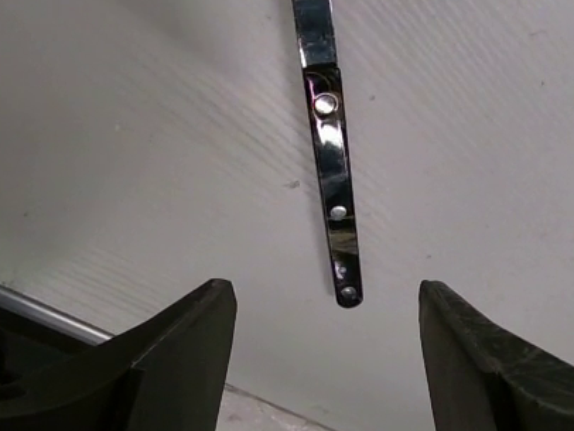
- Of the spot at (x=202, y=37) and the spot at (x=280, y=279), which one is farther from the camera?
= spot at (x=280, y=279)
- Tell me whether the spot at (x=274, y=272) is closer to the camera than the spot at (x=396, y=416).
= yep
- Depth to the spot at (x=512, y=123), please. Report lengths in cm. Number only.
= 19.9
- Given the spot at (x=258, y=362) and the spot at (x=494, y=133), return the one farther from the camera.
= spot at (x=258, y=362)
- Now find how far the spot at (x=202, y=37) is from the spot at (x=396, y=416). Report lengths in cm. Number only.
= 24.0
